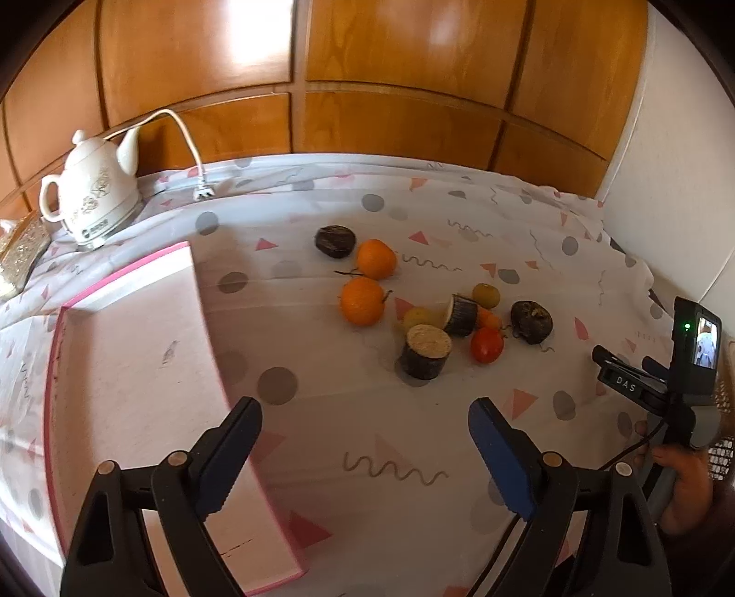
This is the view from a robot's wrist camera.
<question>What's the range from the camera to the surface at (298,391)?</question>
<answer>188 mm</answer>
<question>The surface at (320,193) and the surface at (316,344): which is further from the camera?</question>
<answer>the surface at (320,193)</answer>
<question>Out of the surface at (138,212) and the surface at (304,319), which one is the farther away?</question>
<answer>the surface at (138,212)</answer>
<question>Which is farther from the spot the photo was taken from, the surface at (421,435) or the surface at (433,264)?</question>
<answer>the surface at (433,264)</answer>
